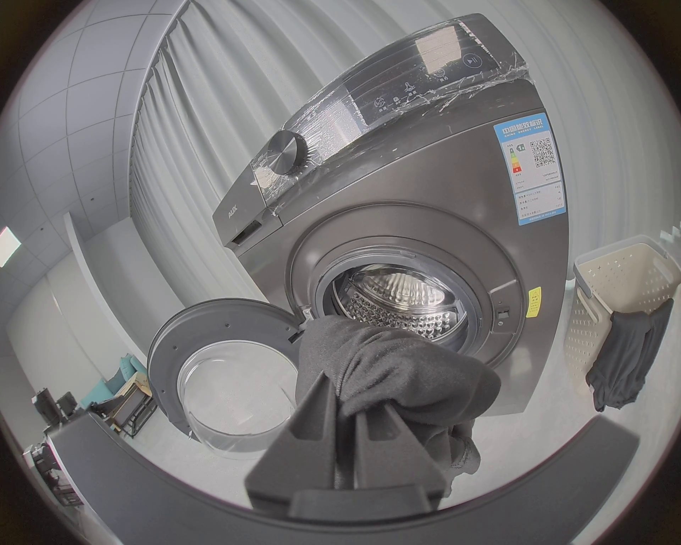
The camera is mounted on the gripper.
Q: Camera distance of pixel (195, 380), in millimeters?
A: Around 299 mm.
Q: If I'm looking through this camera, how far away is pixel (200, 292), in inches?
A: I'd say 79.5 in.
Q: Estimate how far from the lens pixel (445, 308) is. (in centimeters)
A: About 57.5 cm.
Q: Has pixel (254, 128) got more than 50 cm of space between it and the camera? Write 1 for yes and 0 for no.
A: 1
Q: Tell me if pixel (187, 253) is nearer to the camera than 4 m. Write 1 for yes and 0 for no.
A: 1
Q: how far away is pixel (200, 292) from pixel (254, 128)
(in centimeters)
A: I'd say 214.1 cm.
